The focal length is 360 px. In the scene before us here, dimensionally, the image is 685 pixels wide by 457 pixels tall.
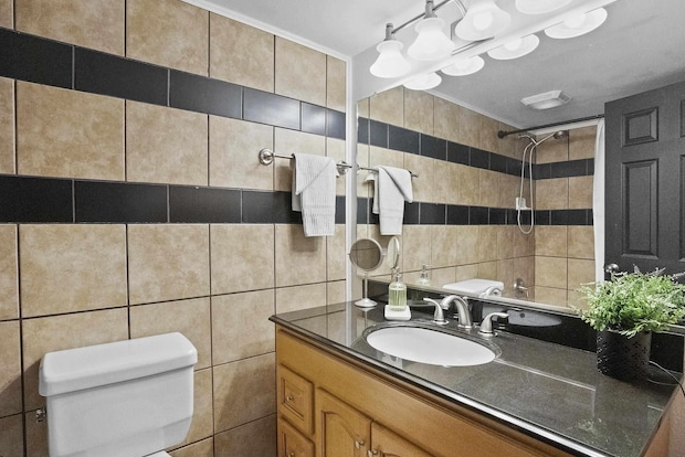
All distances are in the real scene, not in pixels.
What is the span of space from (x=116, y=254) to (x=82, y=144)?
0.38m

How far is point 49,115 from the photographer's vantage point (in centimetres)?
116

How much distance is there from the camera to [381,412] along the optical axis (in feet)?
3.42

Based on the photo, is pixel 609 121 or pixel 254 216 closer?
pixel 609 121

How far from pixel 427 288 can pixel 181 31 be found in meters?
1.45

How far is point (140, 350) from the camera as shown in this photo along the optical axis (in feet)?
3.95

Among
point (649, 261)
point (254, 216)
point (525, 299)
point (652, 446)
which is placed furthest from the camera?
point (254, 216)

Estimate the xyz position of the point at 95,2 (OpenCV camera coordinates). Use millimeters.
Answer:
(-832, -761, 1225)

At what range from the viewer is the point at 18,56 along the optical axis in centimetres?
111

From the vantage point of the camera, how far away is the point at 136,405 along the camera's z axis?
1137 mm

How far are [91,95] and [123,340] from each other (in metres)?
0.85

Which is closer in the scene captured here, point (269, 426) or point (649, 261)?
point (649, 261)

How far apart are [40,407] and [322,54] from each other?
178 cm

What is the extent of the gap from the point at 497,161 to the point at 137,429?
1535 millimetres

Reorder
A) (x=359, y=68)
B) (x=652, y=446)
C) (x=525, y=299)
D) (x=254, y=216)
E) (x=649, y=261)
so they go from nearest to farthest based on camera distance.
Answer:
1. (x=652, y=446)
2. (x=649, y=261)
3. (x=525, y=299)
4. (x=254, y=216)
5. (x=359, y=68)

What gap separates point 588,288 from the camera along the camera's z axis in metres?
1.13

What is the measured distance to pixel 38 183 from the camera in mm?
1138

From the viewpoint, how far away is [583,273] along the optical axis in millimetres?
1176

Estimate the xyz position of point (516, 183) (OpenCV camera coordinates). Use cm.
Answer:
(63, -16, 133)

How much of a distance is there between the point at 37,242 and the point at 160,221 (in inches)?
14.3

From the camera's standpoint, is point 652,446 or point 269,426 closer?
point 652,446

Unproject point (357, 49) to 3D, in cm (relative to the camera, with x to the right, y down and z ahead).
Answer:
(7, -90, 183)

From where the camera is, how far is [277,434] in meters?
1.52
